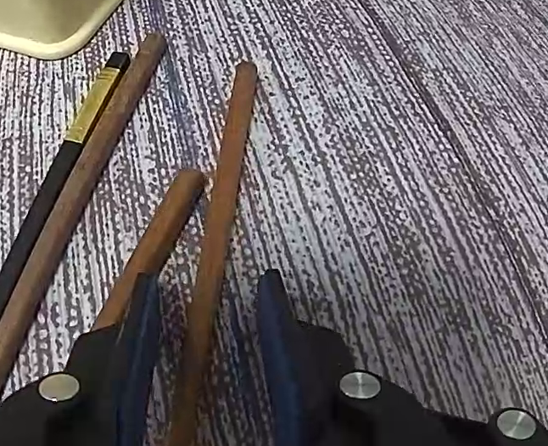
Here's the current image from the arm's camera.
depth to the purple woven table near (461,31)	19.1cm
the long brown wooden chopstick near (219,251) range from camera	13.8cm
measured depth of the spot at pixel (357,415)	7.5cm
